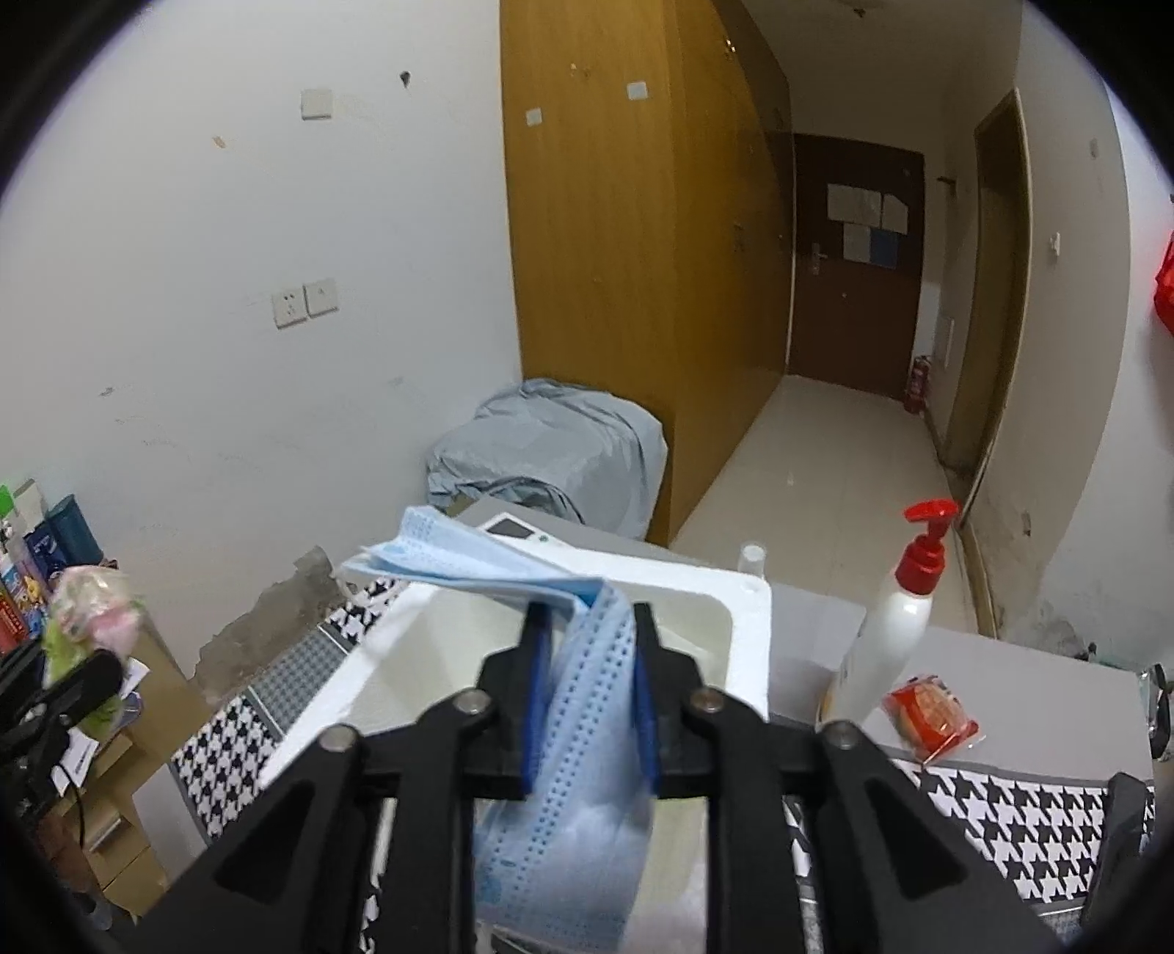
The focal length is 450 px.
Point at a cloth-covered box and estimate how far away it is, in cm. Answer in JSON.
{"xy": [545, 453], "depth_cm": 119.1}
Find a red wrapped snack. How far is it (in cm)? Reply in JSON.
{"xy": [930, 717], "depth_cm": 24.3}
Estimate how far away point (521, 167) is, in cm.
116.1
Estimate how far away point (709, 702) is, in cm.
7.8
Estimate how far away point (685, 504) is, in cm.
171.5
